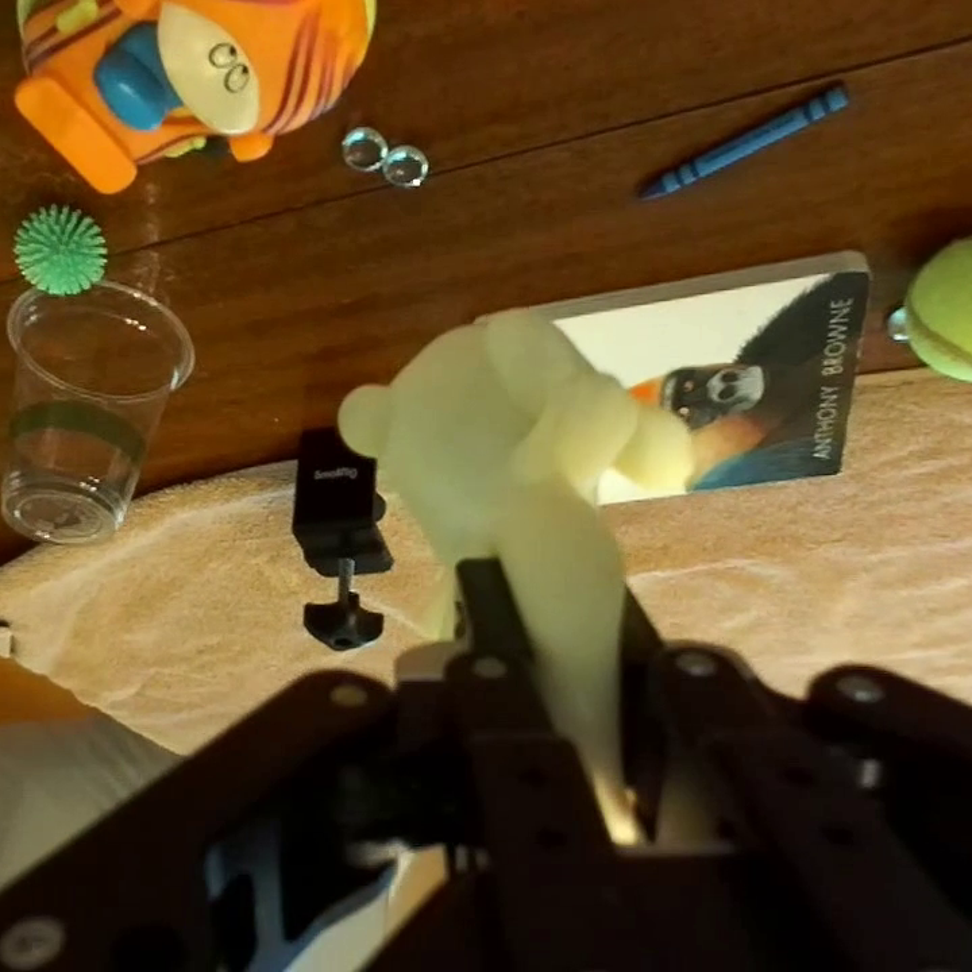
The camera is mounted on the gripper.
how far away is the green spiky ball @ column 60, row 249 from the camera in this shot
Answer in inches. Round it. 17 inches
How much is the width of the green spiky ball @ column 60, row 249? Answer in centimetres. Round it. 4 centimetres
